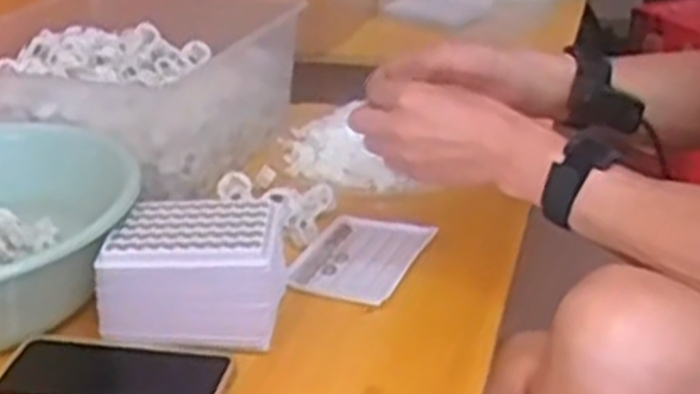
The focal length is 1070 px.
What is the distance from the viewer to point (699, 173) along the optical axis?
122.1 cm

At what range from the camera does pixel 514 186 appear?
0.777 m

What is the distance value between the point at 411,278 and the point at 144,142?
27.3 centimetres

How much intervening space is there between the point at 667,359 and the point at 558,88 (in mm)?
304

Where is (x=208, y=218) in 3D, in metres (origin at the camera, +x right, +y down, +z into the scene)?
(-0.107, 0.017, 0.814)

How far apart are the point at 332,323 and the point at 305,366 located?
0.183 ft

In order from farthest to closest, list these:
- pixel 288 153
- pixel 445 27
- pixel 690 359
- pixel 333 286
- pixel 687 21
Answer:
pixel 687 21 → pixel 445 27 → pixel 288 153 → pixel 333 286 → pixel 690 359

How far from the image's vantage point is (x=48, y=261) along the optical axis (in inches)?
31.57

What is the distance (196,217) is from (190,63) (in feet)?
1.198

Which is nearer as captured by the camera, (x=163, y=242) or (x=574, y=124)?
(x=163, y=242)

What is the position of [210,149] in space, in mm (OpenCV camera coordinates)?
(-128, -44, 985)

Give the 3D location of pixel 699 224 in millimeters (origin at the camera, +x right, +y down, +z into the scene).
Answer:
(229, 18, 705)

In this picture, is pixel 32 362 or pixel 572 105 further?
pixel 572 105

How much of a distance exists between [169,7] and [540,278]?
55.4 cm

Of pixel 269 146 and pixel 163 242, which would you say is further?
pixel 269 146

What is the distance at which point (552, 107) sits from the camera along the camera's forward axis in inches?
36.64

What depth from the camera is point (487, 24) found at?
1380 mm

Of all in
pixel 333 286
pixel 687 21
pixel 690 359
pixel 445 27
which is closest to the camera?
pixel 690 359

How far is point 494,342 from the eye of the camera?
0.777 meters

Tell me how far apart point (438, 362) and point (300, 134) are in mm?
397

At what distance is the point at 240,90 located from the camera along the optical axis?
1.061m

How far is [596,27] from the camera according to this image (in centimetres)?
207.1

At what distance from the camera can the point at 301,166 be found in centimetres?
104.7
